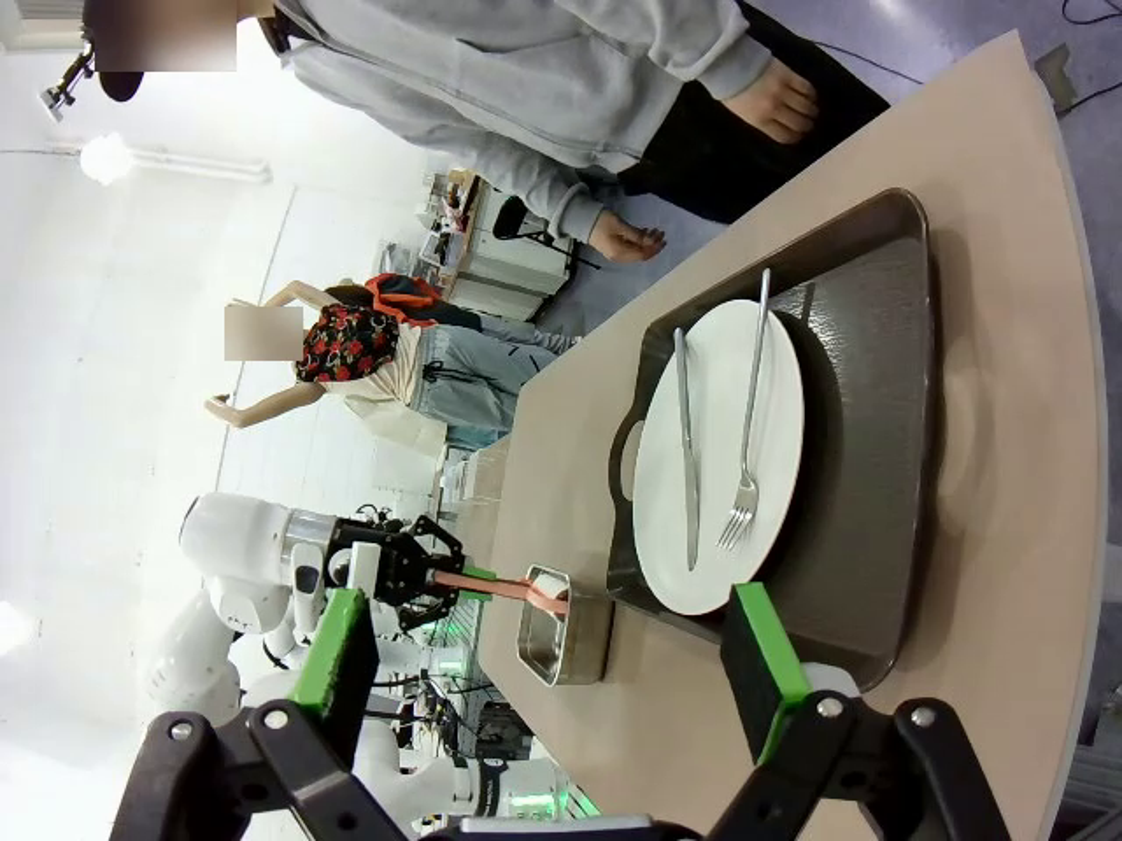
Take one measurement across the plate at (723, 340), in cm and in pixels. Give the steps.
Physical size: about 25.3 cm
Edge pixels: (687, 614), (749, 301)
Size in pixels = sqrt((749 - 687)^2 + (614 - 301)^2) = 319 px
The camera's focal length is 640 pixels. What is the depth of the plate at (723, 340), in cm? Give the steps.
Depth = focal length * physical size / size in pixels = 640 * 25.3 / 319 = 50.8 cm
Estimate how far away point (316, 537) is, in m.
0.609
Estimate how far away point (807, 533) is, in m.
0.394
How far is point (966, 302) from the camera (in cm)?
29.7
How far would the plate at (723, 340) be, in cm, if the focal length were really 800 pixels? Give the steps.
Depth = focal length * physical size / size in pixels = 800 * 25.3 / 319 = 63.4 cm
